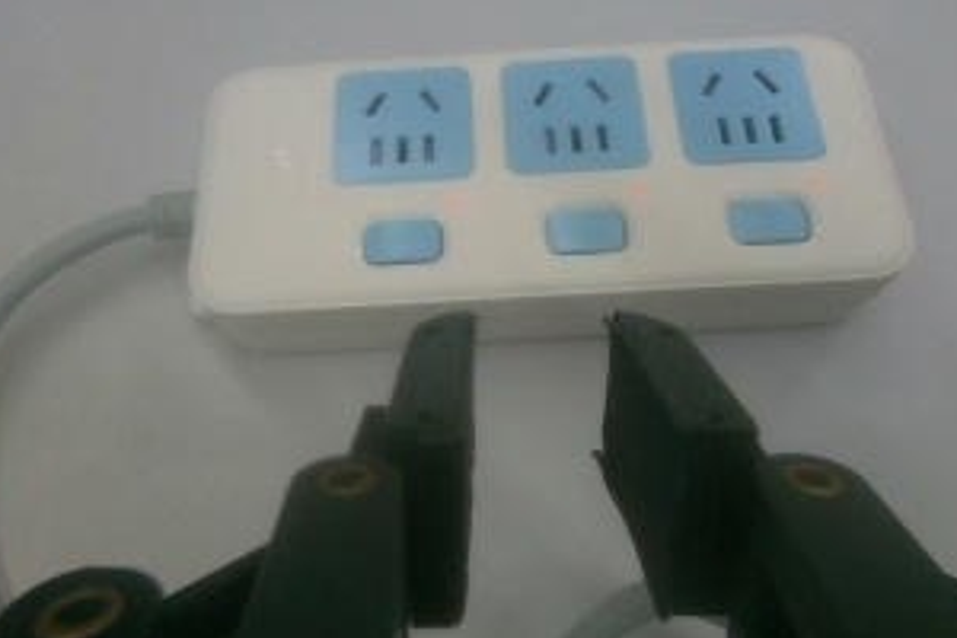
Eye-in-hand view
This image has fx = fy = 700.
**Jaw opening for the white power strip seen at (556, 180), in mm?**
73 mm

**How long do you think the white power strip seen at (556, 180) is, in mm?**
165 mm

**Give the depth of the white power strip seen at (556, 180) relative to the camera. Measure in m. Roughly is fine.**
0.16 m

